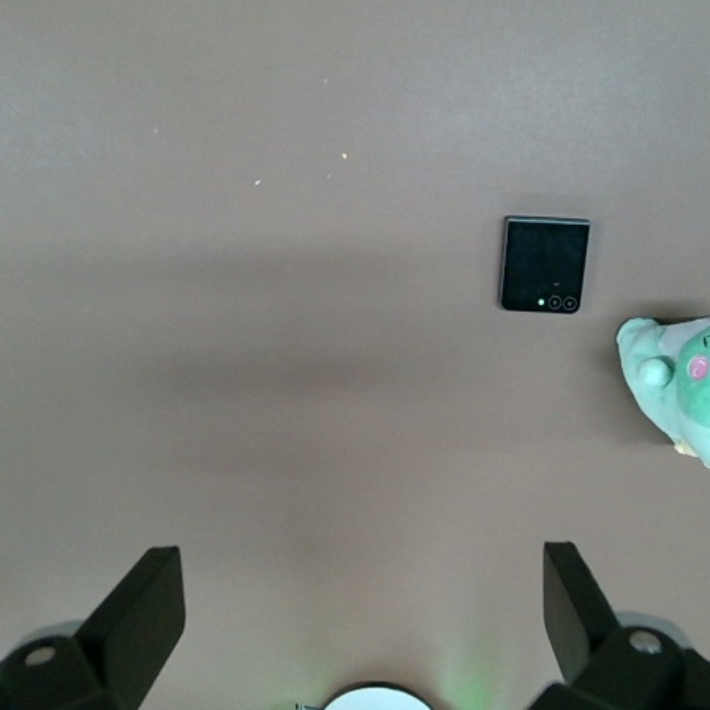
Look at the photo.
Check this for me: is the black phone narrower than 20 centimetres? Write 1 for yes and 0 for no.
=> 1
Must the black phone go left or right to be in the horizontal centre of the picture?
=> left
